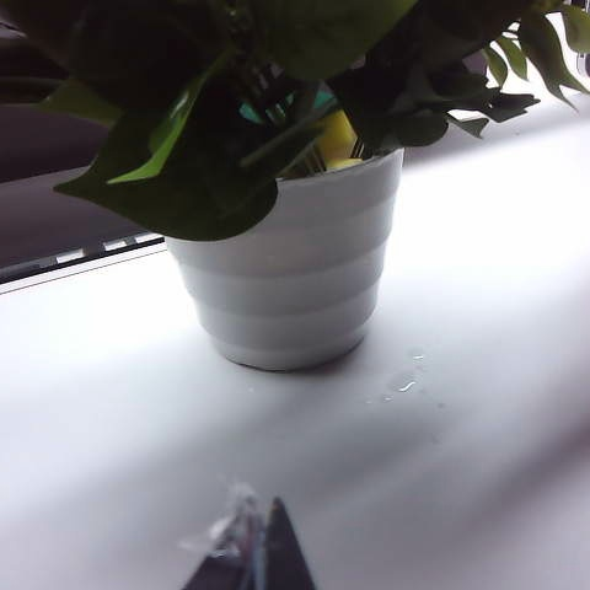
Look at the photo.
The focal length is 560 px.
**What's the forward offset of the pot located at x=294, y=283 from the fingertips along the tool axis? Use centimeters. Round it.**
Something like 20 cm.

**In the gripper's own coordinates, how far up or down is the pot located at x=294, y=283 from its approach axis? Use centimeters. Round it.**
Move 6 cm down.

